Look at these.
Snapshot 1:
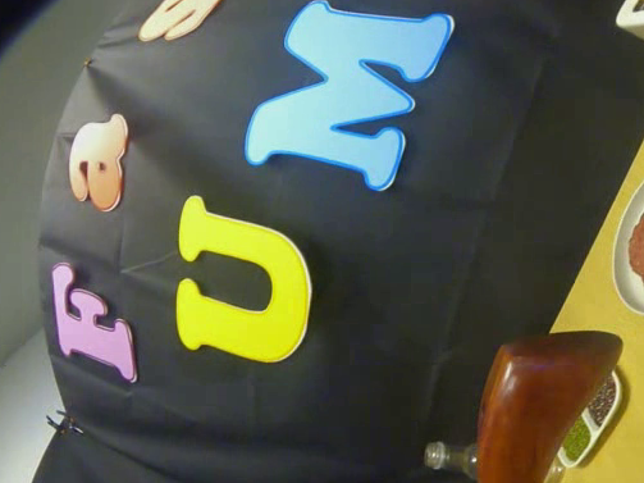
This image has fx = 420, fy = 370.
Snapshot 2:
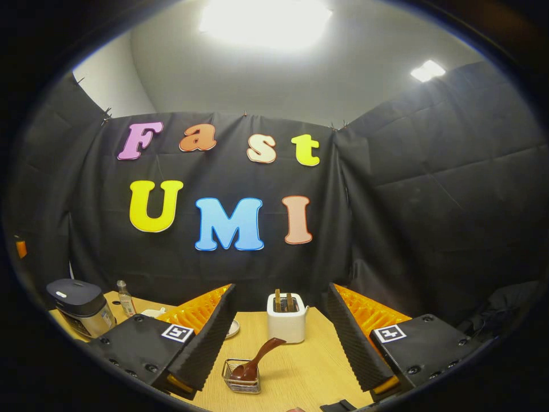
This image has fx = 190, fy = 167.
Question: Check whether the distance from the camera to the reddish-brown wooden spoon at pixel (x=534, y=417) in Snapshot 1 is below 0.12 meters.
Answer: Yes.

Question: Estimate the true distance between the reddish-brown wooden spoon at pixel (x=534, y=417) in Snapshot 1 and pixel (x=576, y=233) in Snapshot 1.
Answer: 0.692 meters.

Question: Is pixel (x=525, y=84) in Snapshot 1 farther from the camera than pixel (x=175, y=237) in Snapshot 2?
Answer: No.

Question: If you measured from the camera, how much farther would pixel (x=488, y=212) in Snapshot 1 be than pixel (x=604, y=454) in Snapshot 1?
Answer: 0.345 meters.

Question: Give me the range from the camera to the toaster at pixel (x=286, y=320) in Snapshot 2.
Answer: 0.467 meters.

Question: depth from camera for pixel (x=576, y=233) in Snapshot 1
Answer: 0.639 meters.

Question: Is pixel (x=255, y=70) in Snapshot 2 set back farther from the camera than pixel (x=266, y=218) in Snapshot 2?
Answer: Yes.

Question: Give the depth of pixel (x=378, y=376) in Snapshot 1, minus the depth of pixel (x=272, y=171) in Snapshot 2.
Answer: -0.389 meters.

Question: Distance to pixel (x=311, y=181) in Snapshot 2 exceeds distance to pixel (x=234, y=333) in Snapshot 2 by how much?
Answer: 0.718 meters.

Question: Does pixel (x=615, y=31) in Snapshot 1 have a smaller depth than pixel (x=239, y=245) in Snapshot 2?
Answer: Yes.

